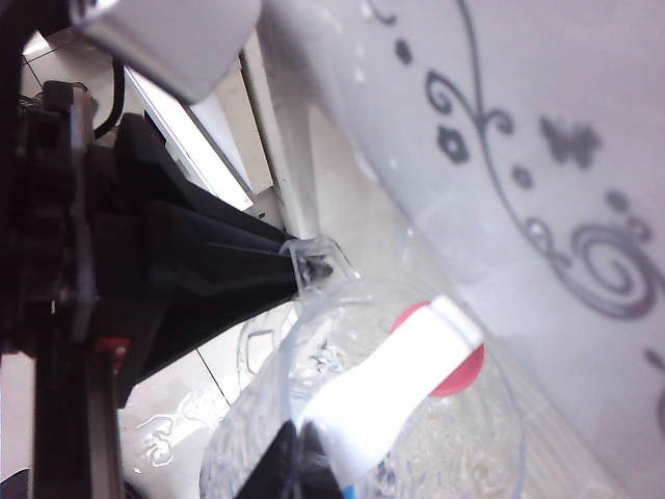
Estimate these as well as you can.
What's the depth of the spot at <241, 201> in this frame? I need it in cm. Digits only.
39.7

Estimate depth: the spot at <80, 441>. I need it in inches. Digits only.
4.1

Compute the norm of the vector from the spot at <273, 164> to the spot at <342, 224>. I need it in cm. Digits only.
22.3

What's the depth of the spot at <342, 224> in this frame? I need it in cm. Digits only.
15.9

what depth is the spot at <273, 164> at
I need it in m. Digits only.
0.368

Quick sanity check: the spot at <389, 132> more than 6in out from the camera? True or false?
false

